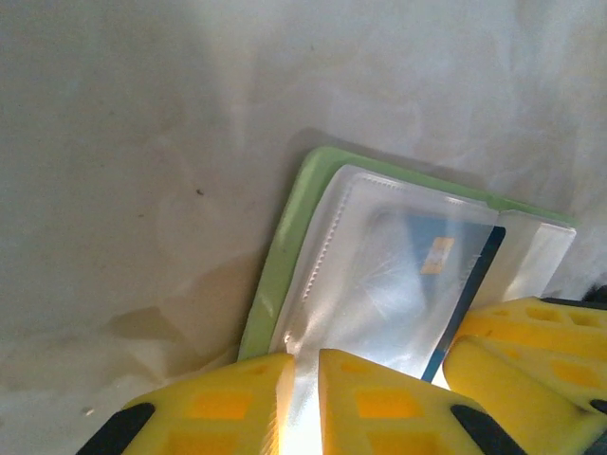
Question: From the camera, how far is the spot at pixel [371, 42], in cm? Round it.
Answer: Roughly 7 cm.

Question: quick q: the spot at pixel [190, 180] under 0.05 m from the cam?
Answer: no

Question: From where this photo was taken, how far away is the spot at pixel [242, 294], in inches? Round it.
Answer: Depth: 3 in.

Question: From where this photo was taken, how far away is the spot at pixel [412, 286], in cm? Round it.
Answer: It's roughly 10 cm from the lens.

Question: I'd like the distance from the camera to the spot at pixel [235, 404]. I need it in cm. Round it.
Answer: Looks like 7 cm.

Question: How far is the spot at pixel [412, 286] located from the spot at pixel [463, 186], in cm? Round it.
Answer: ~3 cm

